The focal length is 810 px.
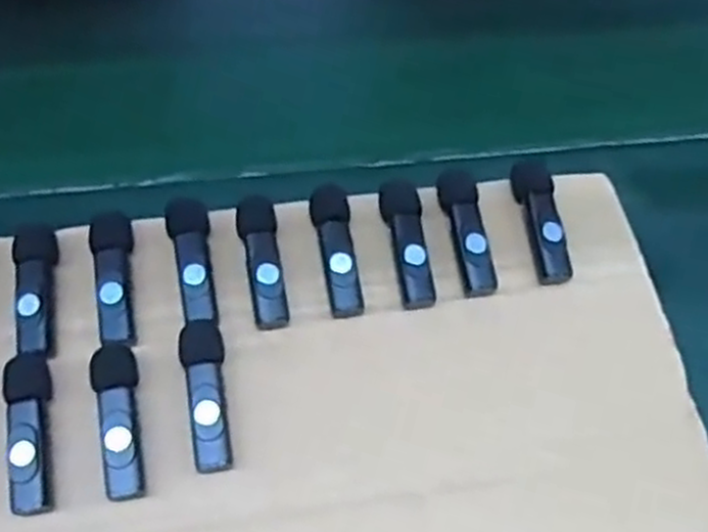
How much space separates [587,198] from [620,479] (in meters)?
0.140

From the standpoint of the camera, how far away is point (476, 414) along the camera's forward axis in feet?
1.196

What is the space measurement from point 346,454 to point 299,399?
3.2 centimetres

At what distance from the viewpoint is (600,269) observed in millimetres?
394

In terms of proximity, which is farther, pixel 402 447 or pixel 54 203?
pixel 54 203

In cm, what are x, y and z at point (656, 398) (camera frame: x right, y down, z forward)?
(13.7, 6.0, 36.8)

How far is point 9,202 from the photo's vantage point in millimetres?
464

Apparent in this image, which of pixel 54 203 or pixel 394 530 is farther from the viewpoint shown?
pixel 54 203

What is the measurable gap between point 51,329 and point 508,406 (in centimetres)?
20.8

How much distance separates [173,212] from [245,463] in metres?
0.124

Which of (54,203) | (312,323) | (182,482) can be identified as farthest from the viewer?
(54,203)

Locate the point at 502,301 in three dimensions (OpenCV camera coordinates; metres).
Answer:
(0.070, 0.017, 0.384)

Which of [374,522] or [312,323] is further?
[312,323]

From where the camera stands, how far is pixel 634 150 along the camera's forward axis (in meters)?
0.496

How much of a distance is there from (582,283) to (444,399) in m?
0.089

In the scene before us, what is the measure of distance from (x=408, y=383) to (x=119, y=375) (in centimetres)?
12.7

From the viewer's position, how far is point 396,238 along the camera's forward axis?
38.6cm

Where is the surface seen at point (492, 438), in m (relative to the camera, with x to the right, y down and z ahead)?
(0.061, 0.076, 0.360)

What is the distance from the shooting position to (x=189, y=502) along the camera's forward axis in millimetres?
335

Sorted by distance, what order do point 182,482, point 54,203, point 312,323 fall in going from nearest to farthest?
1. point 182,482
2. point 312,323
3. point 54,203

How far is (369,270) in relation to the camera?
1.258 feet

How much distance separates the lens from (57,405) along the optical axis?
34.6cm

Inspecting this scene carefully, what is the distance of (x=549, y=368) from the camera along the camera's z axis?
1.231ft
